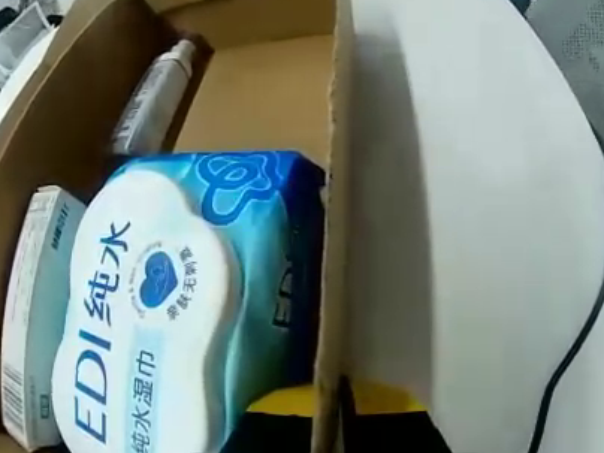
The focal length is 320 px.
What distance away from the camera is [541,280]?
0.110m

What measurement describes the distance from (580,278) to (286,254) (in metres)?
0.137

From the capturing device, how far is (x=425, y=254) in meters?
0.126

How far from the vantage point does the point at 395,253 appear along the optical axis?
5.10 inches

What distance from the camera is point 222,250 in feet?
0.277

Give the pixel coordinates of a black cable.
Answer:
[592,316]

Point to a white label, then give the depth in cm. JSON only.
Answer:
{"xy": [184, 307], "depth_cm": 8.0}

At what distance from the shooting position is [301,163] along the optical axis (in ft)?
0.354

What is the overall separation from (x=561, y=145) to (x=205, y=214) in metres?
0.187

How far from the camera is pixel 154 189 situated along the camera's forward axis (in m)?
0.096

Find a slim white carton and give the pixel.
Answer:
[33, 314]

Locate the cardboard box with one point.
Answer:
(338, 178)

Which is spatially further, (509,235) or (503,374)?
(509,235)

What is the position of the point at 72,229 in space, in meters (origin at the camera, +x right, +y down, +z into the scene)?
(-0.107, 0.000, 0.118)

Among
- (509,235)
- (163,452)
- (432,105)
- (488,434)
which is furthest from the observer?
(432,105)

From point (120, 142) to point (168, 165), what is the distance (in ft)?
0.269

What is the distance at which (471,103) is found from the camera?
152 mm

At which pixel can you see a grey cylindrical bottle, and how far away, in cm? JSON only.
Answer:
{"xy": [153, 96], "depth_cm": 17.5}

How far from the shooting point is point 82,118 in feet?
0.492

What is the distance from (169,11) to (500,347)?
28.9 cm

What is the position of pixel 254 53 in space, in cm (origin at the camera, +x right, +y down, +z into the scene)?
(-3.7, -12.9, 20.9)

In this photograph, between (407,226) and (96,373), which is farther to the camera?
(407,226)
